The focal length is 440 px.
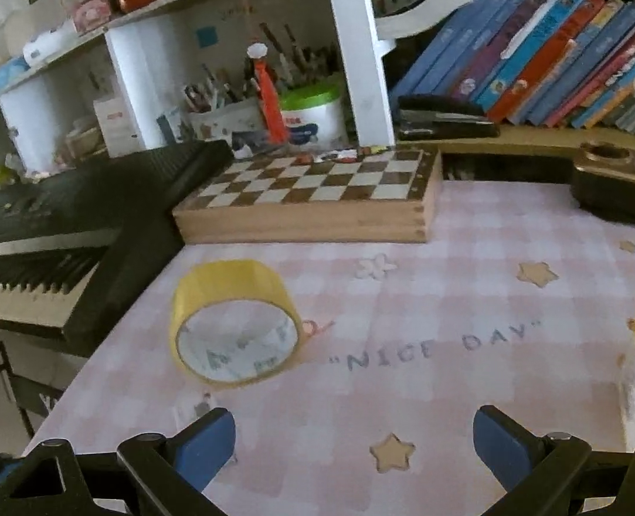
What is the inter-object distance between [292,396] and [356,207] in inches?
7.63

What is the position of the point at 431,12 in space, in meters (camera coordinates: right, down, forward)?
(0.126, -0.295, 0.448)

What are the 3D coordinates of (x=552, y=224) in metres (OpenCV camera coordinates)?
(0.233, -0.039, 0.392)

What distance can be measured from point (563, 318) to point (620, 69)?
1.257 ft

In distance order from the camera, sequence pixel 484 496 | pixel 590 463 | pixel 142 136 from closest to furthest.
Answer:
pixel 590 463
pixel 484 496
pixel 142 136

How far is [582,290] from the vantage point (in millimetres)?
308

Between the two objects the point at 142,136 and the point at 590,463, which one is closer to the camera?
the point at 590,463

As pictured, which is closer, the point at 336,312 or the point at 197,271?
the point at 197,271

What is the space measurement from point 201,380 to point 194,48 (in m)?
0.75

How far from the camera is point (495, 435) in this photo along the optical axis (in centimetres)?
10.4

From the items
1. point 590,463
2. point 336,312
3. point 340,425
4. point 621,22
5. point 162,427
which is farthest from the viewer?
point 621,22

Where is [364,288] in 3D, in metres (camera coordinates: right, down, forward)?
(0.040, 0.026, 0.370)

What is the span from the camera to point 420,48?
1.770 ft

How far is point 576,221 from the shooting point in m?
0.39

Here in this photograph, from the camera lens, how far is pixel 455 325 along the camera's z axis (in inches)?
12.19

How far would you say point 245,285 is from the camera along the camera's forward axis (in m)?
0.28

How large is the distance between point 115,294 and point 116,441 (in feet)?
0.62

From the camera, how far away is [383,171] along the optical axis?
17.75 inches

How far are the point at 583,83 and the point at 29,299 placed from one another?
77.3 cm

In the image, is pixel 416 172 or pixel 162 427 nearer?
pixel 162 427

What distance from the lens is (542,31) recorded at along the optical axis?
44.5 centimetres

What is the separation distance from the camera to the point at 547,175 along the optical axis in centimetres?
48.6

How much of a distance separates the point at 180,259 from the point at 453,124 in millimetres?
370
